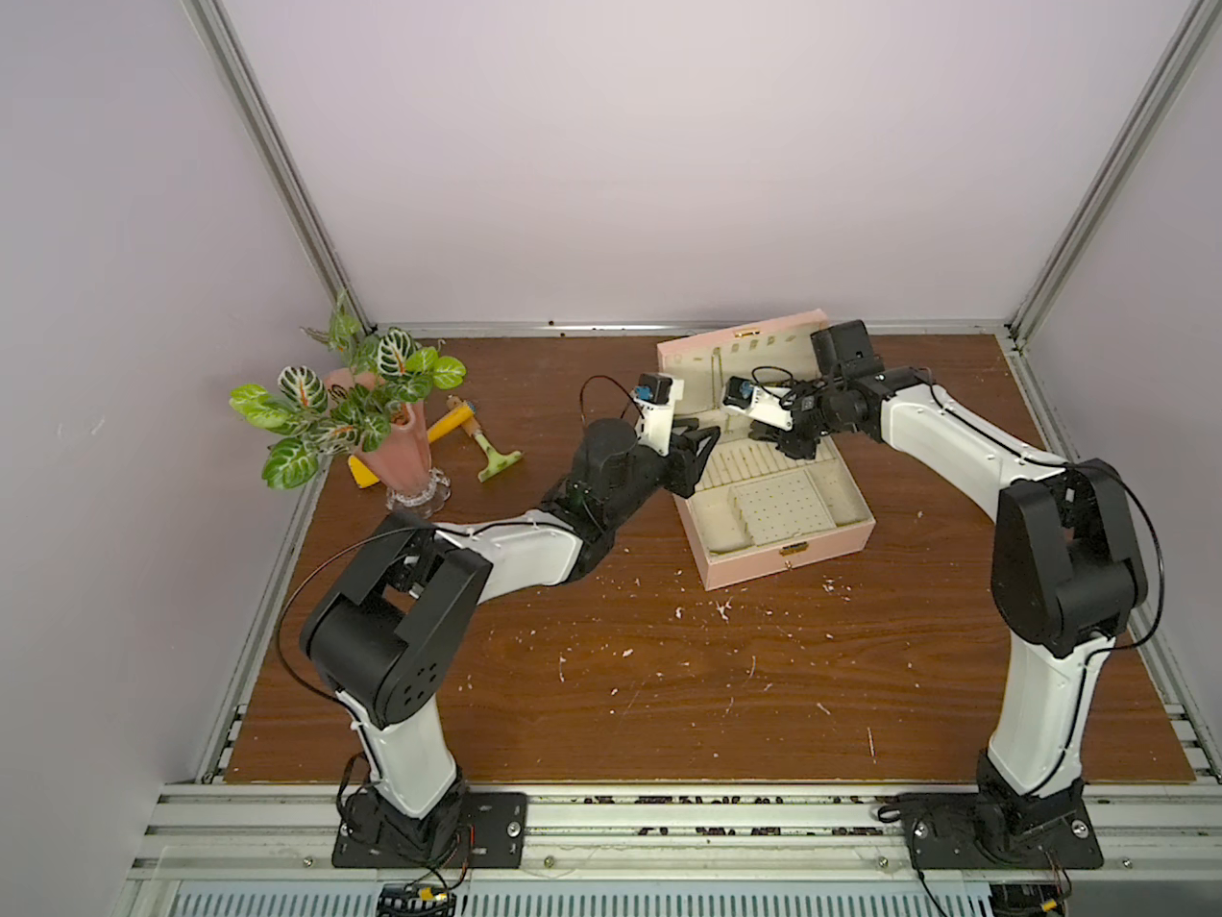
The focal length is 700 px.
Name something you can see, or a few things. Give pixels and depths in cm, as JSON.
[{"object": "yellow green toy rake", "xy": [497, 459], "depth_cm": 106.6}, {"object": "potted plant pink vase", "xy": [368, 401], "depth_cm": 87.1}, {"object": "aluminium mounting rail", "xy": [820, 840], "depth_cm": 75.4}]
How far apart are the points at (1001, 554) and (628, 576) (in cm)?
51.4
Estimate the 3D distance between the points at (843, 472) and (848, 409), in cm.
25.1
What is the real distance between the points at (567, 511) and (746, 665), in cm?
32.3
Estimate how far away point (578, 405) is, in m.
0.678
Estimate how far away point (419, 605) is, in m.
0.493
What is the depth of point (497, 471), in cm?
104.6
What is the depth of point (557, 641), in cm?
89.0
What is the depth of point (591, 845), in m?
0.745
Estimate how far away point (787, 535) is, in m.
0.893
